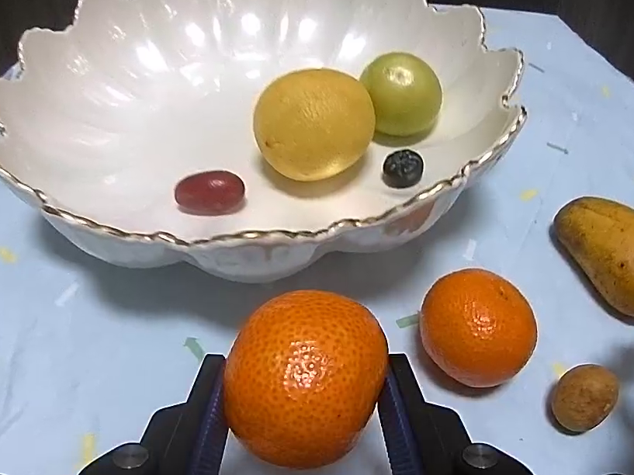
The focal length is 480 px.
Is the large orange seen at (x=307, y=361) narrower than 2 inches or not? Yes
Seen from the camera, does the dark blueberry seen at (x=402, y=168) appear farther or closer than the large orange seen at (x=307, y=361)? Farther
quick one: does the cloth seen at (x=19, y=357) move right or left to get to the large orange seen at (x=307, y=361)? Right
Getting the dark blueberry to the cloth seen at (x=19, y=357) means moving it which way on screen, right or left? Left
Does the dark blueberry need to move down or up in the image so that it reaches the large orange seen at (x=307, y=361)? Down
